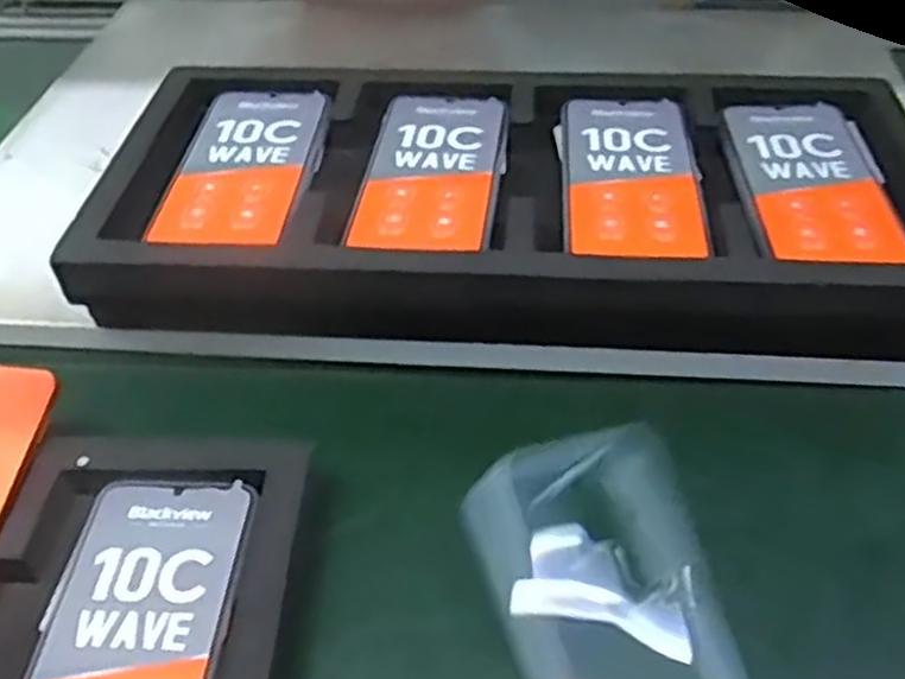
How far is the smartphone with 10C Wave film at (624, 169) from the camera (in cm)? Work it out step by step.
Endpoints: (633, 101), (633, 258)
Physical size ≈ 9.4 cm
Size in the image = 258 - 101 = 157 px
Focal length ≈ 860 px
Depth = focal length × physical size / size in the image = 860 × 9.4 / 157 = 51.5 cm
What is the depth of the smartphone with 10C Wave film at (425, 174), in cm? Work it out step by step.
Endpoints: (345, 245), (505, 105)
Physical size ≈ 12.8 cm
Size in the image = √((505 - 345)² + (245 - 105)²) = 213 px
Depth = focal length × physical size / size in the image = 860 × 12.8 / 213 = 51.7 cm
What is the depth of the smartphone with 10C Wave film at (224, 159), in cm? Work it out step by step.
Endpoints: (143, 240), (327, 98)
Physical size ≈ 14.2 cm
Size in the image = √((327 - 143)² + (240 - 98)²) = 232 px
Depth = focal length × physical size / size in the image = 860 × 14.2 / 232 = 52.6 cm
